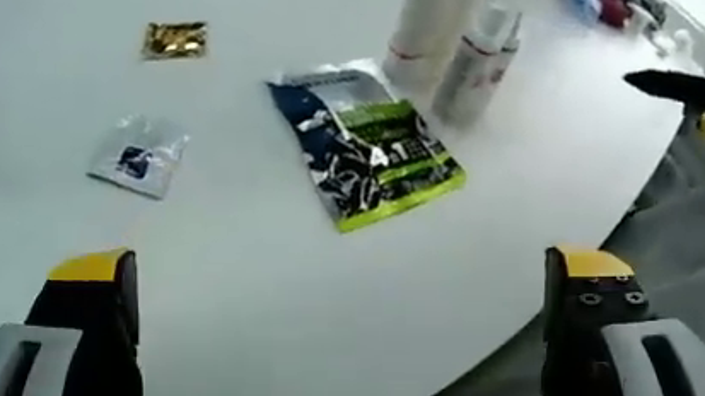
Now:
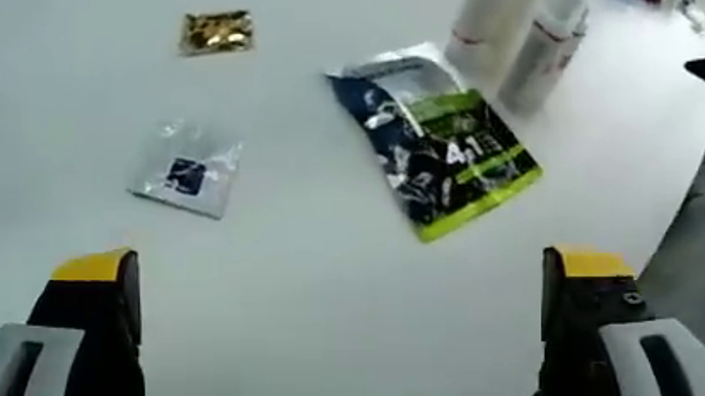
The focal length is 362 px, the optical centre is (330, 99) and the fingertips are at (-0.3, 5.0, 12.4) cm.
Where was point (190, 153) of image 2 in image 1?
[140, 143]
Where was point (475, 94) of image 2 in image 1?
[407, 105]
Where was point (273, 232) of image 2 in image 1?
[206, 215]
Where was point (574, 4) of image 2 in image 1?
[502, 20]
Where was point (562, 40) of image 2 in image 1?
[490, 54]
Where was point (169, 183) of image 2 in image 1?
[120, 167]
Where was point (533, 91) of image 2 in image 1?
[465, 103]
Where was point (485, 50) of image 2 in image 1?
[422, 65]
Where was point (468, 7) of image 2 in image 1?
[404, 25]
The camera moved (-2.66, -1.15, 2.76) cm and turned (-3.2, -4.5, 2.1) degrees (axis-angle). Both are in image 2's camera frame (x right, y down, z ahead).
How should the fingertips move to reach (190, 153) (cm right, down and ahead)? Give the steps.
Match in image 1: (140, 143)
Lens distortion: too large to triangulate
Depth ≈ 22.0 cm
Right of the camera ≈ -9.0 cm
Down from the camera ≈ 3.5 cm
Offset = (right, down, depth) - fingertips = (-9.0, 3.5, 22.0) - (-0.3, 5.0, 12.4) = (-8.7, -1.5, 9.6) cm
Between the fingers? no
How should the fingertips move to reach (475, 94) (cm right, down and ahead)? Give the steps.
Match in image 1: (407, 105)
Lens distortion: too large to triangulate
Depth ≈ 28.7 cm
Right of the camera ≈ 12.2 cm
Down from the camera ≈ -0.4 cm
Offset = (right, down, depth) - fingertips = (12.2, -0.4, 28.7) - (-0.3, 5.0, 12.4) = (12.5, -5.4, 16.3) cm
Between the fingers? no
